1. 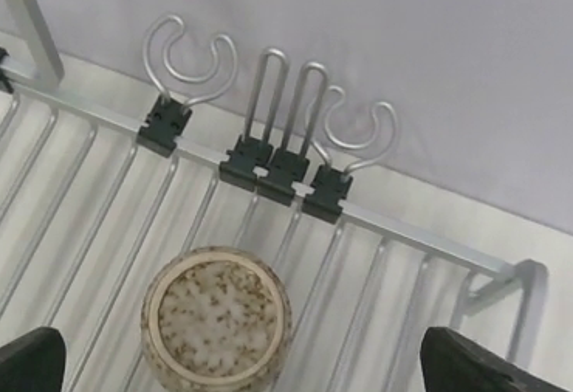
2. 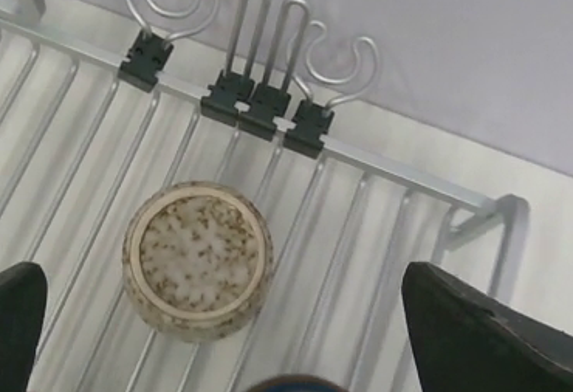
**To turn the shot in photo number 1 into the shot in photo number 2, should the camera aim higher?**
No

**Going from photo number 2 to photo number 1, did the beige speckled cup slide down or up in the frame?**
Down

